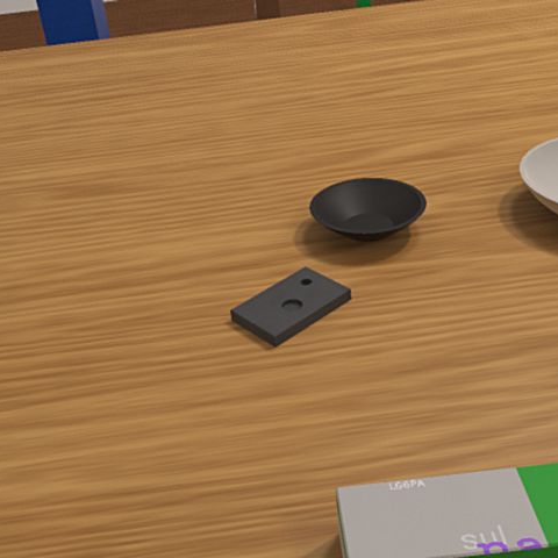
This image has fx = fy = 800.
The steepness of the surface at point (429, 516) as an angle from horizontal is 0°.
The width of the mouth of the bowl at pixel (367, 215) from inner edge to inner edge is 2.9 in.
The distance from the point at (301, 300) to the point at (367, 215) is 4.7 in.
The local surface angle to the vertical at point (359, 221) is 90°.
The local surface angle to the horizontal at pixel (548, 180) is 38°.
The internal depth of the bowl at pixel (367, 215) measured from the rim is 0.7 in.
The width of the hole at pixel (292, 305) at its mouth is 0.5 in.
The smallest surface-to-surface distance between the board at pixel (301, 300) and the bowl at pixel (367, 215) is 1.3 in.
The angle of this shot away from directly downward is 57°.
